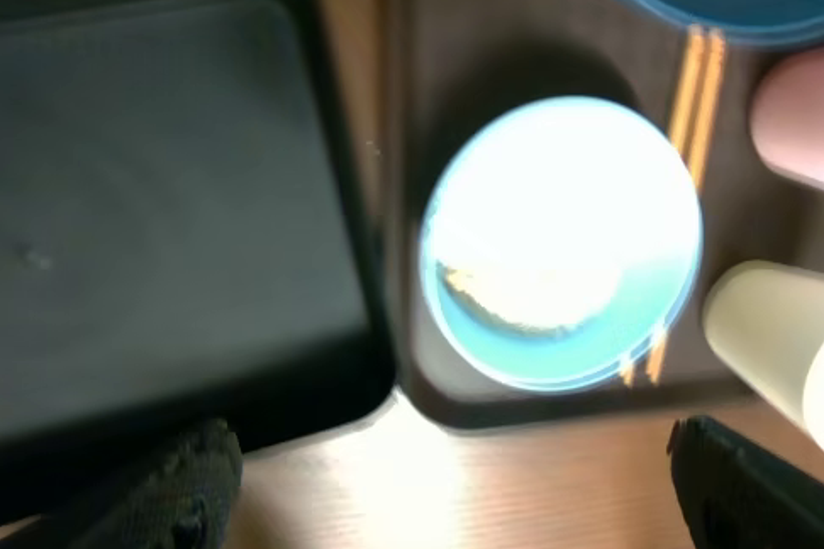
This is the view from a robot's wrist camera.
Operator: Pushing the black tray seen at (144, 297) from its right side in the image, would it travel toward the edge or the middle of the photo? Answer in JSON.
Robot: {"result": "the edge"}
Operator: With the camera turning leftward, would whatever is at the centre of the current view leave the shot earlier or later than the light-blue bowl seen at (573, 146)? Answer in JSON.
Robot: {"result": "later"}
